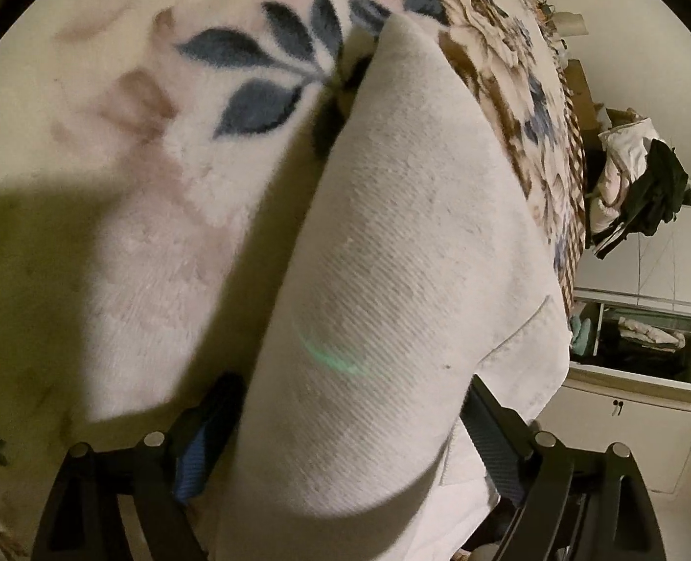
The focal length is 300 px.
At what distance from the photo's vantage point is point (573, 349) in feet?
6.00

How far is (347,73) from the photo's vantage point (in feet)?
0.29

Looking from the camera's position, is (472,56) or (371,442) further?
(472,56)

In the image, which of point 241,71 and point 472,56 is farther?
point 472,56

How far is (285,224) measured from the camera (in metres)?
0.09

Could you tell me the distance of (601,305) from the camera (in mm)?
1743

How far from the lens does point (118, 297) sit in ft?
0.20

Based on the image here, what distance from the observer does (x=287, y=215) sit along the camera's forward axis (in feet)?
0.28

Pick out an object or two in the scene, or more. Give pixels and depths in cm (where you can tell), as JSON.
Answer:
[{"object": "open shelf", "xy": [647, 351]}, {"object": "white pants", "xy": [394, 265], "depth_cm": 6.8}]

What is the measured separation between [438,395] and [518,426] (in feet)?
0.09

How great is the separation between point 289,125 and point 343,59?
0.118 feet

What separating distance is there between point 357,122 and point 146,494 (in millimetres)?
110

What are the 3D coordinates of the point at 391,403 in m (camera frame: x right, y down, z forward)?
(0.011, 0.029, 0.067)

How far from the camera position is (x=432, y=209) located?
2.86 inches

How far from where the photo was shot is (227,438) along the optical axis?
0.08m

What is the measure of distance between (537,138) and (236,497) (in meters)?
0.32

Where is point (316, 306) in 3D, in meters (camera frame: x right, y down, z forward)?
(-0.007, 0.006, 0.069)

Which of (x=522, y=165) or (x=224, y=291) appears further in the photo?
(x=522, y=165)
